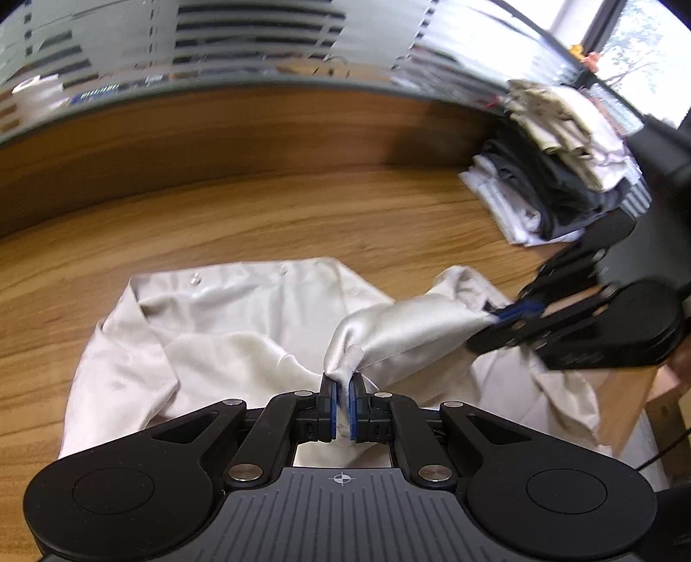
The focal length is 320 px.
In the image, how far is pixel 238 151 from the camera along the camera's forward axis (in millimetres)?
368

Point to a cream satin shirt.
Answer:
[207,328]

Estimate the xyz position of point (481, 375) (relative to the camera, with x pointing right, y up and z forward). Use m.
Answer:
(0.140, -0.084, 0.310)

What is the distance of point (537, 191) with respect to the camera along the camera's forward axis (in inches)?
16.72

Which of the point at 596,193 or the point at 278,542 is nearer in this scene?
the point at 278,542

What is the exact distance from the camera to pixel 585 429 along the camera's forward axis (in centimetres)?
28.0

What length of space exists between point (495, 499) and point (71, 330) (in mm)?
374

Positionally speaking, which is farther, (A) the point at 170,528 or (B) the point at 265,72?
(B) the point at 265,72

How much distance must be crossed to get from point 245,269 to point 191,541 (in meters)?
0.292

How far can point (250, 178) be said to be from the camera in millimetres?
408

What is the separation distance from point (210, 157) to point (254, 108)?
8.8 centimetres

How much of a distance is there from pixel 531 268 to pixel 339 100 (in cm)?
39.1

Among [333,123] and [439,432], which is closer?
[439,432]

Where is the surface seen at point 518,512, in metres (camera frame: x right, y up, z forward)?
(0.031, -0.039, 0.042)

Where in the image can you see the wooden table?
(302,216)

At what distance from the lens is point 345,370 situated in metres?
0.131

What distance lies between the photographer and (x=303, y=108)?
34.3 centimetres

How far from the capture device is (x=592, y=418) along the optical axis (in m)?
0.287

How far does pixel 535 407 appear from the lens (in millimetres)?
302
